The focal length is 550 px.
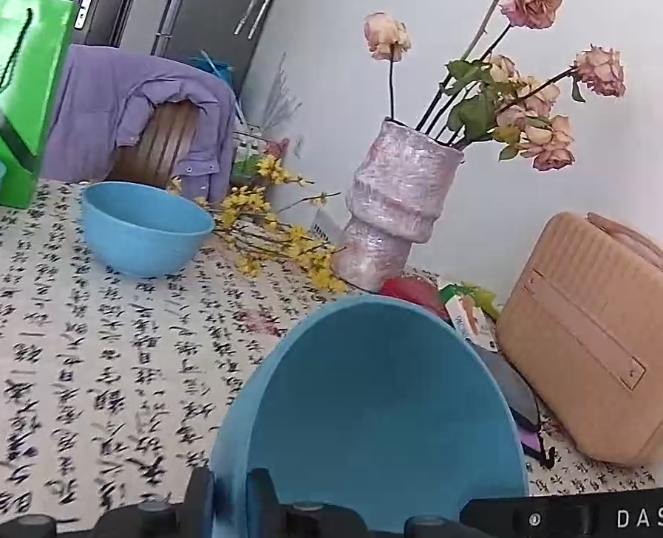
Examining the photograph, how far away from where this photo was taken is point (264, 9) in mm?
2928

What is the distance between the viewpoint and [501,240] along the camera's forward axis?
1066mm

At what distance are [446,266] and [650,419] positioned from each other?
0.696 metres

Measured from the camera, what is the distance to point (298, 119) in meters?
2.220

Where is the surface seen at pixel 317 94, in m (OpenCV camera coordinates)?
(-0.037, -0.689, 2.102)

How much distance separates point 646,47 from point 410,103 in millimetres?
799

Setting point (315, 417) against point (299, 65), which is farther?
point (299, 65)

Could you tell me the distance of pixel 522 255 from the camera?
1.004 meters

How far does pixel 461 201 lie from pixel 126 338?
917 mm

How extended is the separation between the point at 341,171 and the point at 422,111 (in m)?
0.424

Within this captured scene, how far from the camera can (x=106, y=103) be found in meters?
1.181

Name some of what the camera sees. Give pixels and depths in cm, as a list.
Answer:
- vase (398, 209): 75.0 cm
- pink case (609, 335): 60.0 cm
- blue bowl (369, 416): 21.9 cm

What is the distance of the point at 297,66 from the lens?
7.731 feet

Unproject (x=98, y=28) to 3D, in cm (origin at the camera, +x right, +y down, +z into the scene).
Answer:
(-187.0, -213.5, 411.7)

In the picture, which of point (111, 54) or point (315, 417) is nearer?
point (315, 417)

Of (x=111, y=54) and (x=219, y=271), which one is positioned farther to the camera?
(x=111, y=54)

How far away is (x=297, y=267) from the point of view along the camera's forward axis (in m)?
0.774

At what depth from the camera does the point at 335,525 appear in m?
0.090
